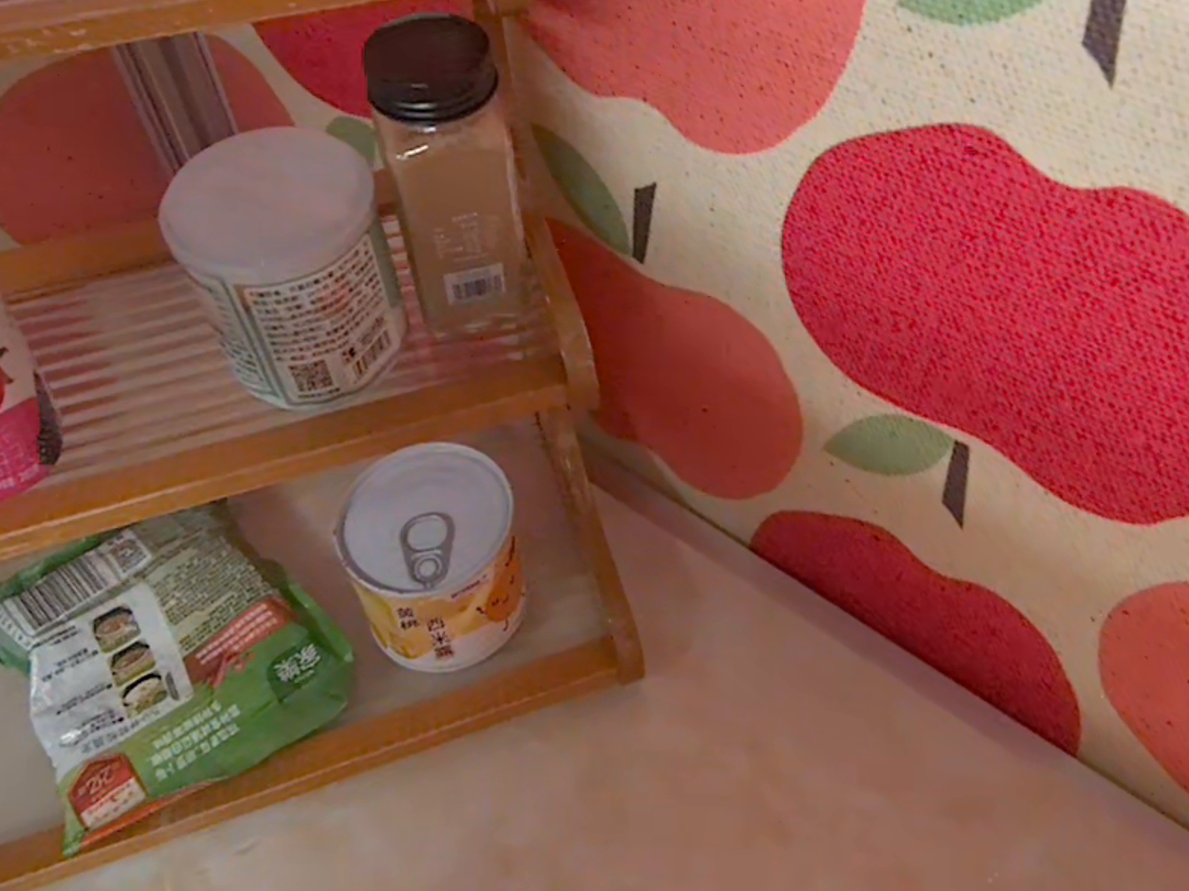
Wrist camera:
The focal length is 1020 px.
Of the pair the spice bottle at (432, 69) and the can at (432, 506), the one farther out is the can.
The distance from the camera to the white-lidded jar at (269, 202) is 34.8 centimetres.
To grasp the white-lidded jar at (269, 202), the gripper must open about 6.1 centimetres.
